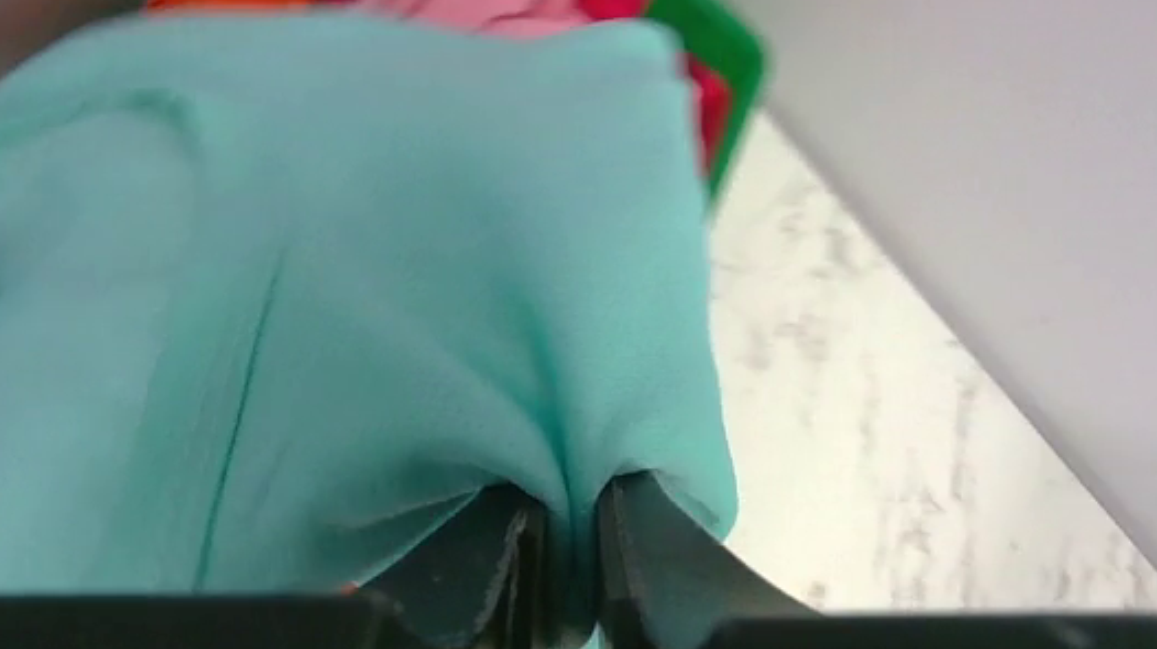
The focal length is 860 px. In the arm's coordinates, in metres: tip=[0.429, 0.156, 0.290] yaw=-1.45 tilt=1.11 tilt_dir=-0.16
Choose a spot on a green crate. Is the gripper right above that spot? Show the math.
Green crate: at (713, 36)
Where the gripper would land: (274, 461)
Offset right in the image: about 0.210 m
Offset up in the image: about 0.232 m
Image right, in the arm's axes = (cos(yaw), sin(yaw)) = (cos(-1.45), sin(-1.45)) = (0.121, -0.993)
Image up, in the arm's axes = (-sin(yaw), cos(yaw)) = (0.993, 0.121)
Move = offset right * image right + offset up * image up = 0.210 * (0.121, -0.993) + 0.232 * (0.993, 0.121) = (0.256, -0.180) m
New position = tip + move = (0.429, 0.156) + (0.256, -0.180) = (0.685, -0.024) m
Length of the move = sqrt(0.256^2 + (-0.180)^2) = 0.313 m
Lined up (within 0.02 m)? 0.313 >= 0.02, so no
